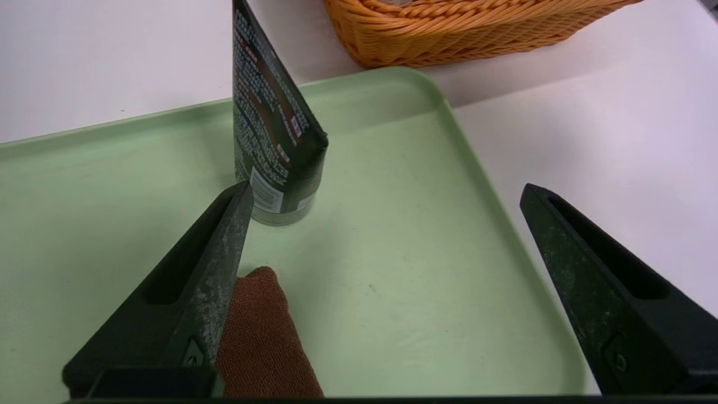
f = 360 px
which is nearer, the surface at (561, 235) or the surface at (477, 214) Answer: surface at (561, 235)
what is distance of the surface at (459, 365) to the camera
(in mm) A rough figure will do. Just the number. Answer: 220
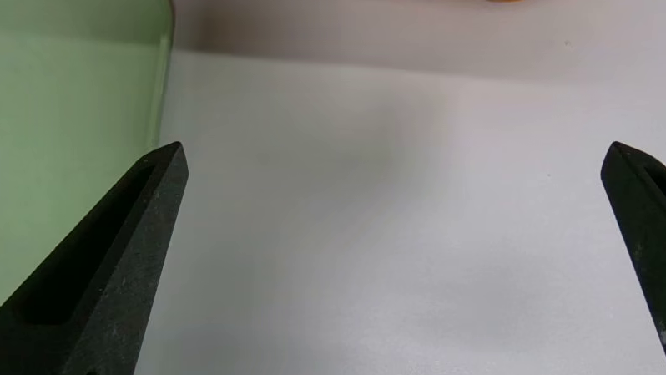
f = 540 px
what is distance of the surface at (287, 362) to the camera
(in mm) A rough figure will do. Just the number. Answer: 250
